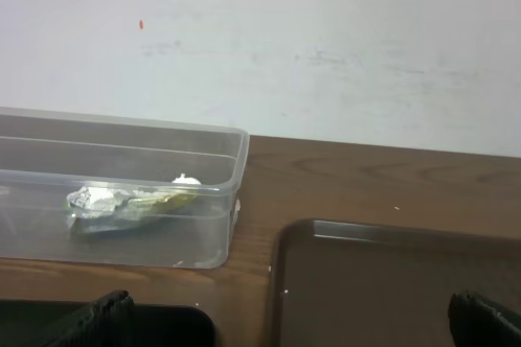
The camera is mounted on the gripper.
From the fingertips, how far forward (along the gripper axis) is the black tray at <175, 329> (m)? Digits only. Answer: 0.103
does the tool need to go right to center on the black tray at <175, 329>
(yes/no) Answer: no
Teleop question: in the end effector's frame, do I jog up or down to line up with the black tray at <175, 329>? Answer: down
